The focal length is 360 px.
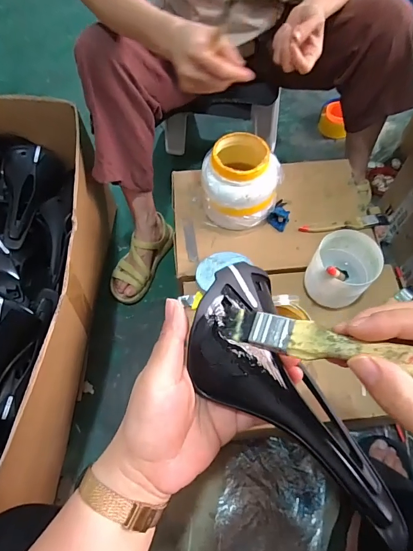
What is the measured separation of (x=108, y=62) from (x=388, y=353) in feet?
1.987

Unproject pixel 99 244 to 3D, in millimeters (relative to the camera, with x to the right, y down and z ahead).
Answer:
(-244, -71, 828)

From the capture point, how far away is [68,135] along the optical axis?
747 mm

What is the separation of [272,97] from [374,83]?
28.3 cm

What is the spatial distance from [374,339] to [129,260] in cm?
71.9

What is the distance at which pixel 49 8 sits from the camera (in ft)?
4.590

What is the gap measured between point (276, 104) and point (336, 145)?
27.6cm

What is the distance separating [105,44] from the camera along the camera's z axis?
57.5cm

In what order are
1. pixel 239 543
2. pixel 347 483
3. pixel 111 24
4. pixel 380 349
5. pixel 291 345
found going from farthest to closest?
pixel 239 543 → pixel 111 24 → pixel 347 483 → pixel 291 345 → pixel 380 349

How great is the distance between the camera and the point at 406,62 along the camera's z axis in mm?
635

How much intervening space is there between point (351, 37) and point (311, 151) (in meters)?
0.473

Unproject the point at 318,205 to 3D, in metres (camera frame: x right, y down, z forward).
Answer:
(0.214, -0.134, 0.693)

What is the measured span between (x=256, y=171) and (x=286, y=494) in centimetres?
59.1

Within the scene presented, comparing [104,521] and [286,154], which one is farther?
[286,154]

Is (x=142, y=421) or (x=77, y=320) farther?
(x=77, y=320)

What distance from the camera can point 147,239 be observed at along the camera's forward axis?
0.838m

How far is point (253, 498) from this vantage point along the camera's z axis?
670mm

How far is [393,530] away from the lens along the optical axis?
261mm

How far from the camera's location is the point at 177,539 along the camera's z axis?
0.646 meters

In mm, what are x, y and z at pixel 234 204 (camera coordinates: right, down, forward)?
(45, -116, 594)

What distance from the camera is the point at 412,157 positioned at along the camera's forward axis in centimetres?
80.2

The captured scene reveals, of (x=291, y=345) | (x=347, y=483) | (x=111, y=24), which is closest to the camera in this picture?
(x=291, y=345)

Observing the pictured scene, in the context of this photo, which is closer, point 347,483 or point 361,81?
point 347,483
